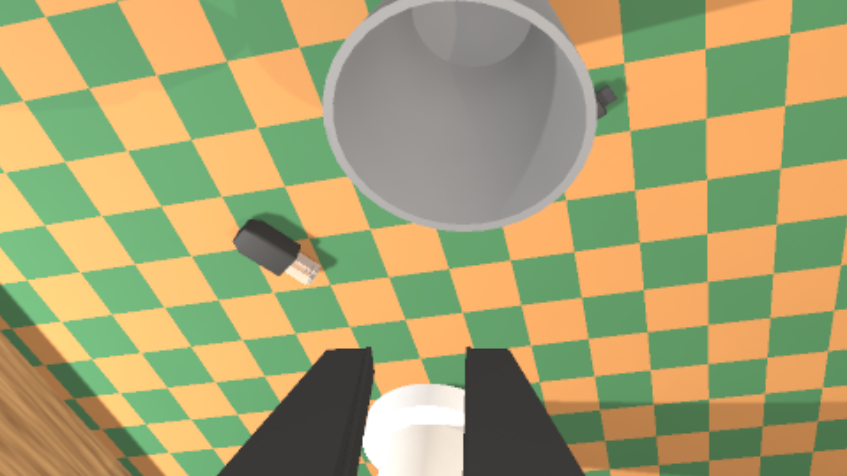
What's the horizontal offset of the plug at 274,252 from the tool tip in this view?
=> Approximately 0.09 meters to the left.
Distance from the jaw tips to the plug at 274,252 along the approach axis?
=> Roughly 0.18 meters ahead of the tips.
Does the TCP fall short of the cup after 0.13 meters along its heading?
=> Yes
Forward distance along the tool axis, fingertips to the point at 126,358?
=> 0.20 meters from the fingertips.
If the gripper were to line up with the point at 734,18, would it shift left or right?
=> Should be right.
For alignment with the point at 126,358, what lateral step should the arm take?
=> Close to 0.21 meters to the left.
Operator question: is the point at 361,468 to the gripper's left in this view?
=> Yes
Along the approach vector, what's the offset from the TCP to the point at 361,468?
=> About 0.20 meters, forward only.
